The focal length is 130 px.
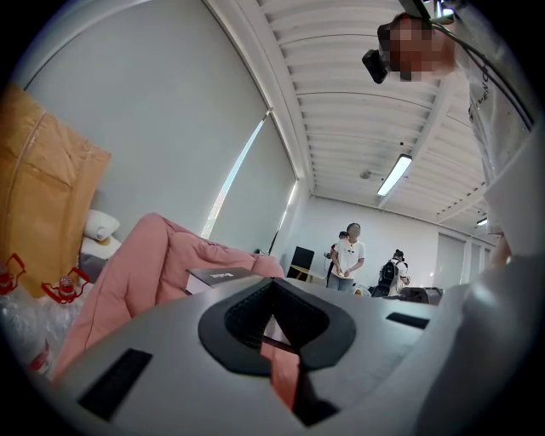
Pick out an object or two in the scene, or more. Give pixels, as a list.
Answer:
- book (216, 277)
- armchair (144, 264)

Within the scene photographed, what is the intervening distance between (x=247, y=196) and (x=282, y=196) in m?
1.048

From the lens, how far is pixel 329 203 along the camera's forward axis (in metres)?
3.434

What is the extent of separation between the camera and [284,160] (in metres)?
2.196

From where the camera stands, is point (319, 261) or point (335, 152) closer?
point (335, 152)

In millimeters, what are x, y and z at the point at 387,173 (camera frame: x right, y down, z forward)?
(2294, -853, 1946)

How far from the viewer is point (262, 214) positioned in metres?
1.947

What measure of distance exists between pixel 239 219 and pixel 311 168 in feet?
7.062

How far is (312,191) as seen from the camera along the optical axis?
11.850 feet

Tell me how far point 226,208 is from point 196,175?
1.526ft

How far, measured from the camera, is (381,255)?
8.481ft

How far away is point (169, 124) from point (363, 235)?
395.1 cm

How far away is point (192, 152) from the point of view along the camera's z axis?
80.9cm

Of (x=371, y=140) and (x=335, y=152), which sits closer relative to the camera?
(x=371, y=140)

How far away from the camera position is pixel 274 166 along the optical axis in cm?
193.1

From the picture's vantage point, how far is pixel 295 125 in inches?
68.47

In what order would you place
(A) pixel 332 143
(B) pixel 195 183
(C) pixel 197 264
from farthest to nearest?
(A) pixel 332 143
(B) pixel 195 183
(C) pixel 197 264

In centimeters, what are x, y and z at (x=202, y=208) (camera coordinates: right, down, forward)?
(-58.5, -7.1, 101.7)
